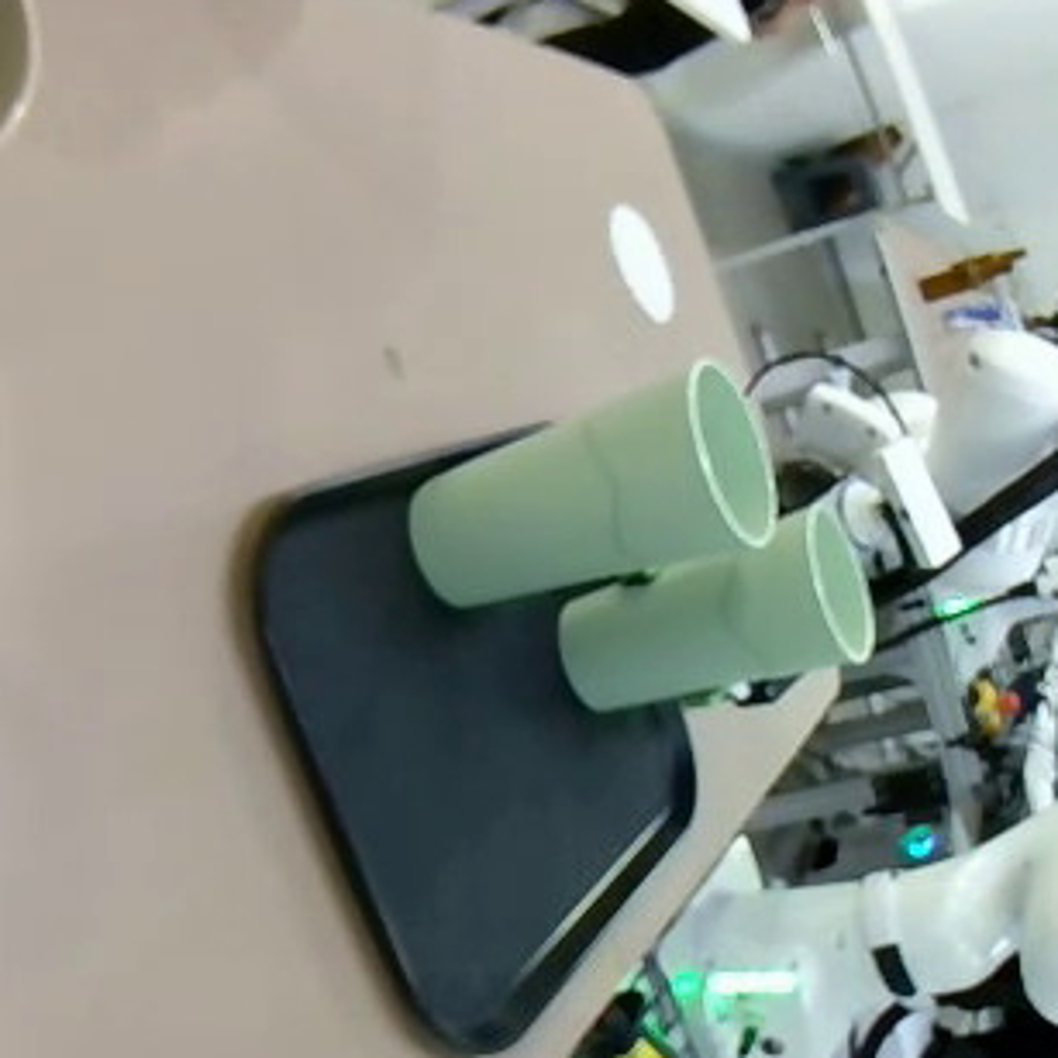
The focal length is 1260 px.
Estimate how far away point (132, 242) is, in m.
0.45
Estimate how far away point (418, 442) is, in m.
0.62
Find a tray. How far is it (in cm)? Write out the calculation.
Pixel: (466, 804)
Endpoints: (377, 478), (581, 949)
Apparent size = √((581 − 377)² + (949 − 478)²) = 513 px
Physical size ≈ 25.6 cm
Distance from the camera = focal length × physical size / apparent size = 1260 × 25.6 / 513 = 62.9 cm
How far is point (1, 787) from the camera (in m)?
0.36
